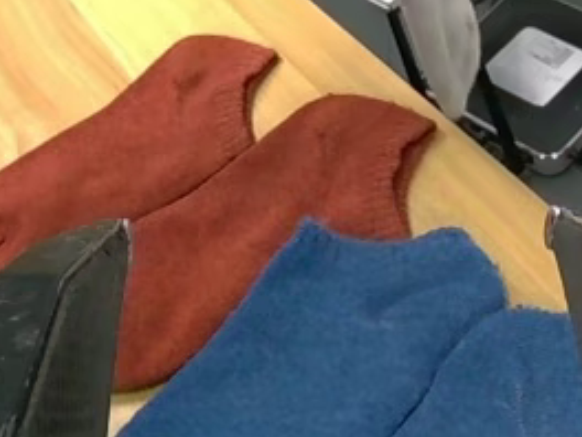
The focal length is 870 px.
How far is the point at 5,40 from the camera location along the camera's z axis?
0.52 metres

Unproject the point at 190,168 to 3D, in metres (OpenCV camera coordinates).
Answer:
(-0.048, -0.024, 0.408)

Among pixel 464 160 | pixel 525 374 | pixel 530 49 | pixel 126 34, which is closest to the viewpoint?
pixel 525 374

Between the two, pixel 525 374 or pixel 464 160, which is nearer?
pixel 525 374

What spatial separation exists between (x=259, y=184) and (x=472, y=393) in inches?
5.37

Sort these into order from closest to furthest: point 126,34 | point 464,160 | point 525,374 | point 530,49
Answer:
point 525,374, point 464,160, point 126,34, point 530,49

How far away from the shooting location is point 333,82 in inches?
16.50

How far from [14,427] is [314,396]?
0.26 metres

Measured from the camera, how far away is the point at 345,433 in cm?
30.7

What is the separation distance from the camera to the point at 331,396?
1.041 feet

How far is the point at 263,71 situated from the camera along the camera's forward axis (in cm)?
43.5

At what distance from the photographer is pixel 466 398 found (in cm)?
30.2

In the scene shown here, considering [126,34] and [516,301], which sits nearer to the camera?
[516,301]

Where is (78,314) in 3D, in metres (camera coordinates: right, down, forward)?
(-0.020, 0.009, 0.080)

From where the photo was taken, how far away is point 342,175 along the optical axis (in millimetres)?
376

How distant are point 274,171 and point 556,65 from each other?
0.78 metres

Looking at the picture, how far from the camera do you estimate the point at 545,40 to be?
1.09 m

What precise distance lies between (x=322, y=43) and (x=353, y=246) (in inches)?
5.32

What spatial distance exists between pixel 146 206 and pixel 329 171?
0.09m

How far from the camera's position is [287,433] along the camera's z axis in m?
0.31

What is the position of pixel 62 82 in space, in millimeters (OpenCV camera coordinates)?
(-130, -77, 481)
